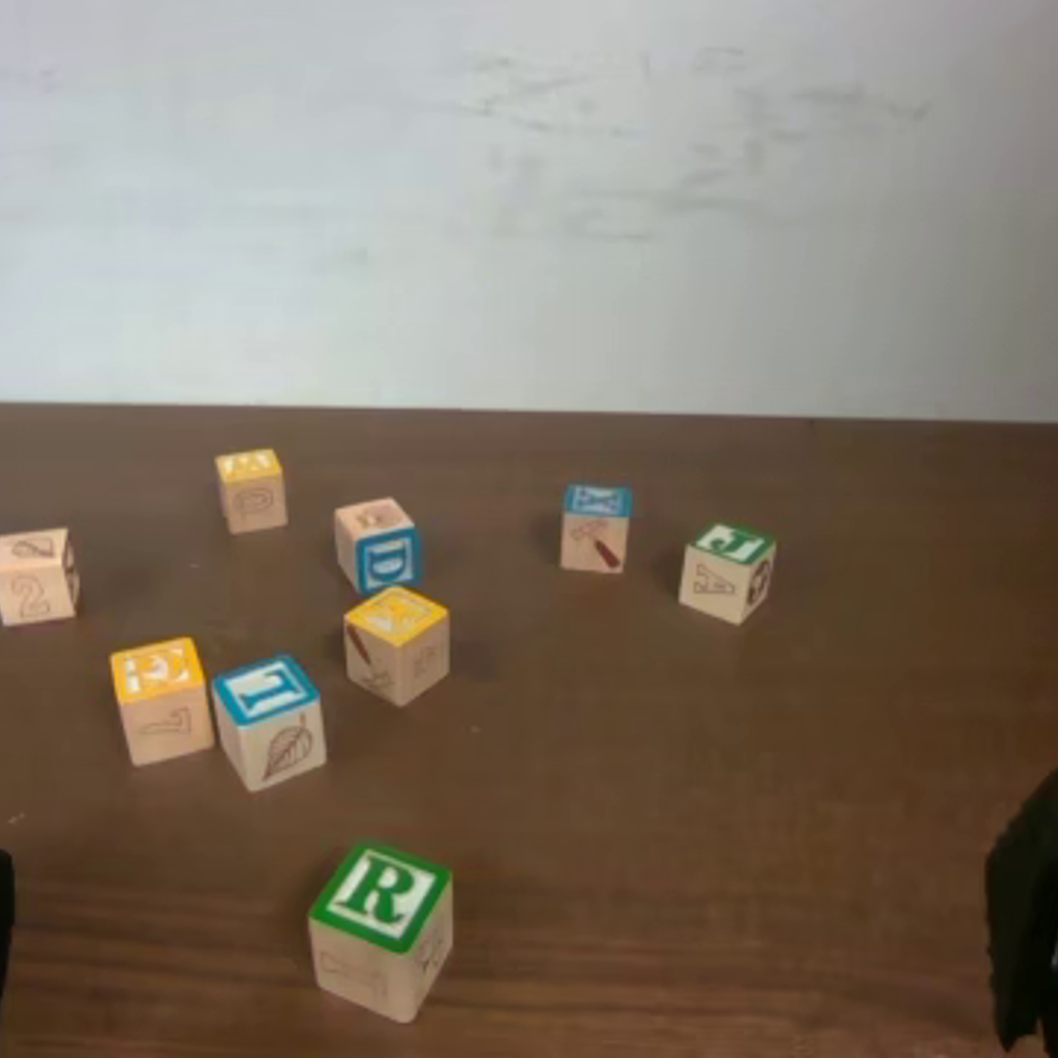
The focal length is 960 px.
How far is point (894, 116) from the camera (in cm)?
52.4
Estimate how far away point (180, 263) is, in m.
0.586
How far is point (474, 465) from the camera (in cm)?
55.5
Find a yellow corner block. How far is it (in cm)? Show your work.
Position in the image: (157, 671)
Edge pixels: (116, 679), (199, 659)
Span in the image = √((199 − 116)² + (679 − 659)²) = 85 px
True span ≈ 2.9 cm
Depth = focal length × true span / span in the image = 960 × 2.9 / 85 = 32.8 cm
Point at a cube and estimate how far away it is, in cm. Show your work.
Position in the image: (268, 709)
Edge pixels: (252, 665), (289, 776)
Span in the image = √((289 − 252)² + (776 − 665)²) = 117 px
True span ≈ 4.1 cm
Depth = focal length × true span / span in the image = 960 × 4.1 / 117 = 33.6 cm
